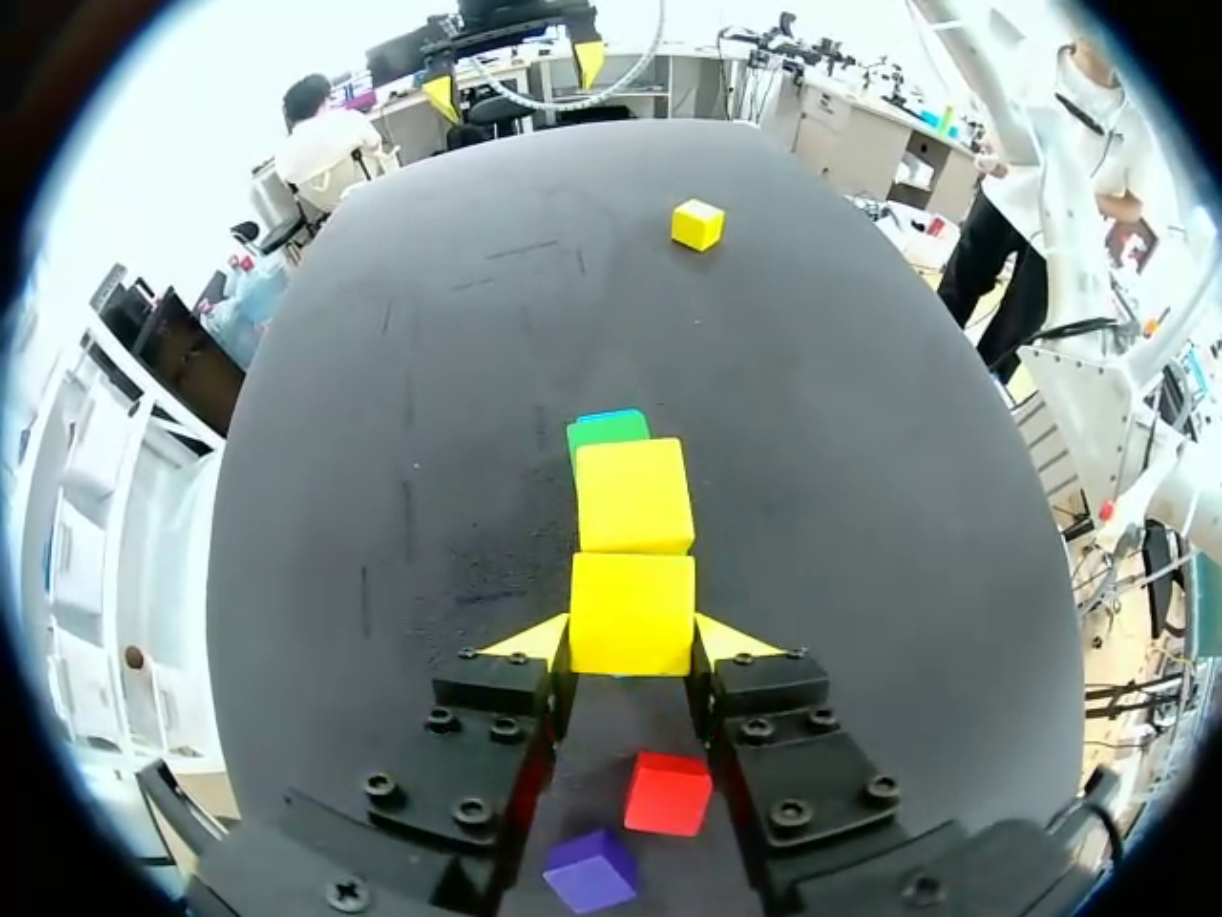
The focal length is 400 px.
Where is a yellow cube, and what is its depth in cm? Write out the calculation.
Pixel: (631, 612)
Edges: (570, 613), (694, 617)
Size in pixels = √((694 - 570)² + (617 - 613)²) = 124 px
True size ≈ 3.2 cm
Distance from the camera = focal length × true size / size in pixels = 400 × 3.2 / 124 = 10.3 cm
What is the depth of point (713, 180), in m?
0.355
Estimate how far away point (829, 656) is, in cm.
16.7
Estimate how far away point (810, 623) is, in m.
0.174
